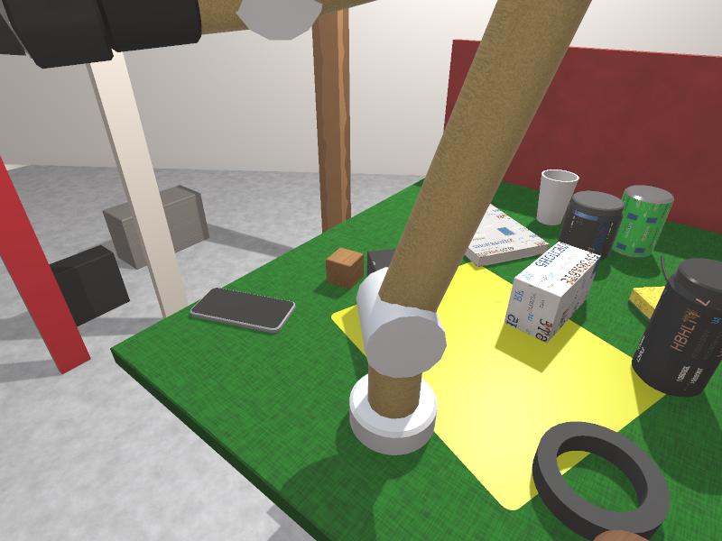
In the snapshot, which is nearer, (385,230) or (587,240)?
(587,240)

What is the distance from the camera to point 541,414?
0.49m

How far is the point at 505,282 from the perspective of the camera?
2.319 feet

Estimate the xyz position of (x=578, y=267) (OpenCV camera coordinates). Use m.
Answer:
(0.299, -0.004, 0.601)

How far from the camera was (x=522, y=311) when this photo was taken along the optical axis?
23.29 inches

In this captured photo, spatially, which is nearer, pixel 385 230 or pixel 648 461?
pixel 648 461

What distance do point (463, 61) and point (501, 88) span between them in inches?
33.14

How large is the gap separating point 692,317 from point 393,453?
340mm

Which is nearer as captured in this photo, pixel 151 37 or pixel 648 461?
pixel 151 37

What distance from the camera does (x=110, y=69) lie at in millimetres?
1455

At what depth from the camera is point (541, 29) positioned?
26.2cm

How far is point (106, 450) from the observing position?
1492mm

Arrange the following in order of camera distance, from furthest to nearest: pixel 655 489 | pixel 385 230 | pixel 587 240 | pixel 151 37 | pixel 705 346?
pixel 385 230 → pixel 587 240 → pixel 705 346 → pixel 655 489 → pixel 151 37

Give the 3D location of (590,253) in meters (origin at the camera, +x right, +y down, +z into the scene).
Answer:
(0.332, -0.024, 0.632)

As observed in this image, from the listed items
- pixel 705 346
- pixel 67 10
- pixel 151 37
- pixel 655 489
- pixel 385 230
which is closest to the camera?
pixel 67 10

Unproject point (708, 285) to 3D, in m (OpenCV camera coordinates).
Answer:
(0.349, 0.015, 0.438)

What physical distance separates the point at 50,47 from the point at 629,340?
685 mm

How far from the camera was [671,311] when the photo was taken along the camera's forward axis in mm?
471

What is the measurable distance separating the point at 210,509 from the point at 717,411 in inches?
51.93

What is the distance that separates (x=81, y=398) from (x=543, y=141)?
5.960ft

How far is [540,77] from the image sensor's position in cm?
27.7

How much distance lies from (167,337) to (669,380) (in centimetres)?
62.0

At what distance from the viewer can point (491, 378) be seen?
1.744ft
